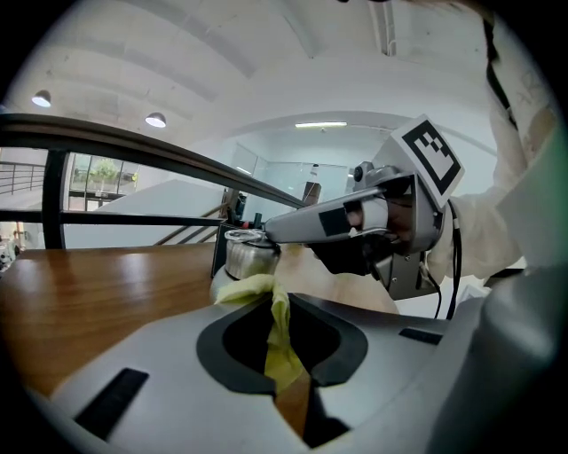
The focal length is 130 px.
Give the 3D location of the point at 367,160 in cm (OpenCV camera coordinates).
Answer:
(208.6, -166.1, 278.4)

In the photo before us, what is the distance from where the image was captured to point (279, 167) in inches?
156.14

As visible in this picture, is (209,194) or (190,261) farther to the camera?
(209,194)

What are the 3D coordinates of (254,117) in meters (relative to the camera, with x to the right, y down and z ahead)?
(-0.481, -1.842, 1.852)

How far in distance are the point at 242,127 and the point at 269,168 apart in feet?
7.069

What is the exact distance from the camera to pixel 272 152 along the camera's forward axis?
3949 millimetres

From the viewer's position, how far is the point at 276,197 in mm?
857

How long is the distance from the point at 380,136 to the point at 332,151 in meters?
1.286

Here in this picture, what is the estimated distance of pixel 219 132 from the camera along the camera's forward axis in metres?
2.363

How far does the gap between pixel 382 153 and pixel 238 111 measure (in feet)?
10.187

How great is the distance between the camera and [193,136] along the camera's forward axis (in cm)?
309.4

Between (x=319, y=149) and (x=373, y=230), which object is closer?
(x=373, y=230)

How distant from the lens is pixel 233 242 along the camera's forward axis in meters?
0.109

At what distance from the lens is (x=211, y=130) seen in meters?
2.550

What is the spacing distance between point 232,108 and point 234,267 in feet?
11.249

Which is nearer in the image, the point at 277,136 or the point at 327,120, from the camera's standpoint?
the point at 327,120

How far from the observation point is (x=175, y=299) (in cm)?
15.7

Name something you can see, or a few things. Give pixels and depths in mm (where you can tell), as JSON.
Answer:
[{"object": "container", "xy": [245, 260], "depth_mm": 105}, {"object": "cloth", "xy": [252, 288]}]
